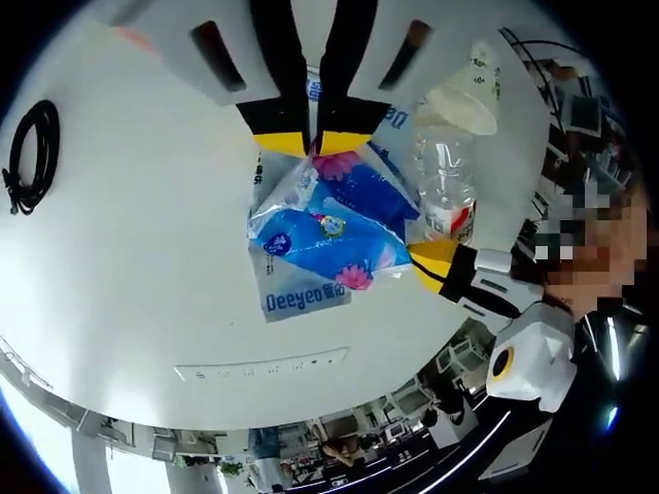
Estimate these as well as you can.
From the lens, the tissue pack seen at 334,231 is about 15.8 cm away.
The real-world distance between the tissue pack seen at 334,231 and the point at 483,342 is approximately 540.5 cm.
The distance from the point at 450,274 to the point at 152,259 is 25.9 cm.
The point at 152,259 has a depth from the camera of 15.5 cm.
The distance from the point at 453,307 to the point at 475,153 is 36.4 cm.
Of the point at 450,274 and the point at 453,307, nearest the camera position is the point at 450,274.
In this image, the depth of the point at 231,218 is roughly 16.1 cm.
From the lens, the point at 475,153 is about 19.2 cm away.
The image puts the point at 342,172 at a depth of 13.7 cm.
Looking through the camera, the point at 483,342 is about 353.2 cm away.
